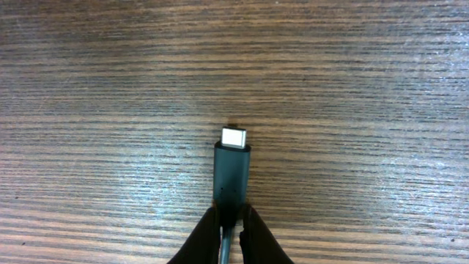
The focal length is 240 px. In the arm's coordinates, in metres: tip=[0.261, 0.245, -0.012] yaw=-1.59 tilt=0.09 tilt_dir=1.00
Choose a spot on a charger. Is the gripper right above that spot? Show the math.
Charger: at (232, 176)
Where the gripper would land: (231, 218)
Gap right in the image ≈ 0.001 m
Gap up in the image ≈ 0.021 m
Image right, in the arm's axes = (cos(yaw), sin(yaw)) = (cos(-1.59), sin(-1.59)) = (-0.019, -1.000)
Image up, in the arm's axes = (-sin(yaw), cos(yaw)) = (1.000, -0.019)
Move = gap right × image right + gap up × image up = 0.001 × (-0.019, -1.000) + 0.021 × (1.000, -0.019) = (0.021, -0.001) m
Goal = tip + move = (0.261, 0.245) + (0.021, -0.001) = (0.282, 0.244) m
Distance to move = √(0.021² + (-0.001)²) = 0.021 m
Lined up (within 0.02 m)? 0.021 ≥ 0.02, so no
